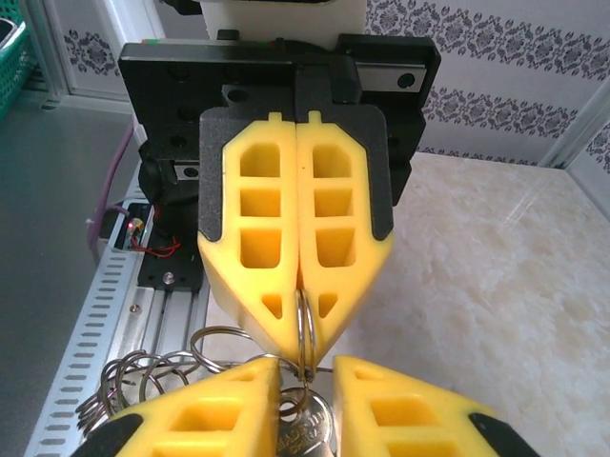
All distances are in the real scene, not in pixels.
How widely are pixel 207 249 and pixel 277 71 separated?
6.0 centimetres

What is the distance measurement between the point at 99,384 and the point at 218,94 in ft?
1.11

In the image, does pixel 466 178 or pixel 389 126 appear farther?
pixel 466 178

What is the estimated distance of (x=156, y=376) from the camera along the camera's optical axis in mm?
354

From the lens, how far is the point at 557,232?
2.097 ft

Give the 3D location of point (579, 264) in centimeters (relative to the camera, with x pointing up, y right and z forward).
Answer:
(-5.1, 44.0, 59.3)

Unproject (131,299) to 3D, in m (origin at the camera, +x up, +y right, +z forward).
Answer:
(-0.074, -0.192, 0.412)

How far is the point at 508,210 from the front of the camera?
0.66m

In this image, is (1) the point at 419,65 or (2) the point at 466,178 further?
(2) the point at 466,178

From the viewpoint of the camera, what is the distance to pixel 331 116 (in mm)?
107

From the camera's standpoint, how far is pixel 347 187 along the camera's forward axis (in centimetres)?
10.0

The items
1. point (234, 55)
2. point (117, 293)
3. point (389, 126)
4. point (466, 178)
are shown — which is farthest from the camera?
point (466, 178)

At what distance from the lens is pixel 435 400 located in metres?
0.07

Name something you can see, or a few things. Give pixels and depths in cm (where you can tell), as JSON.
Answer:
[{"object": "keyring", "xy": [305, 328]}, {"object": "slotted rail", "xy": [91, 314], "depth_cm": 39.2}]

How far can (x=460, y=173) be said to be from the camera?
27.95 inches

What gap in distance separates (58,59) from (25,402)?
1.792ft

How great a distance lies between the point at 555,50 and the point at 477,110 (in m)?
0.16

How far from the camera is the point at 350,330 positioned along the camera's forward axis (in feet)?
1.43
